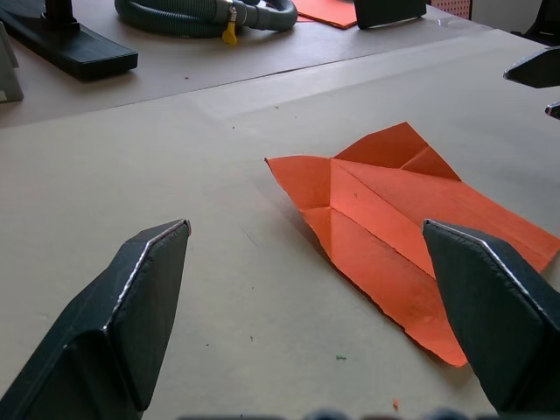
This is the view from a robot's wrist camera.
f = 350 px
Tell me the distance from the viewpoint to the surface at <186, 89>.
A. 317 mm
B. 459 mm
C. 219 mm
A. 317 mm

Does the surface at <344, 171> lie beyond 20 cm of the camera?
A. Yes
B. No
A. Yes

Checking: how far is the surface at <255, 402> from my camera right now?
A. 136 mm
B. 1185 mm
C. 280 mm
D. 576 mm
A. 136 mm

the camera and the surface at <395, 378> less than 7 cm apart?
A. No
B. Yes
A. No

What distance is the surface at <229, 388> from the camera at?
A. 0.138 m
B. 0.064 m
A. 0.138 m

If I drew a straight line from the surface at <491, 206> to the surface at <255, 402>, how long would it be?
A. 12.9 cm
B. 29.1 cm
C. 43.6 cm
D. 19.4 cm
D. 19.4 cm

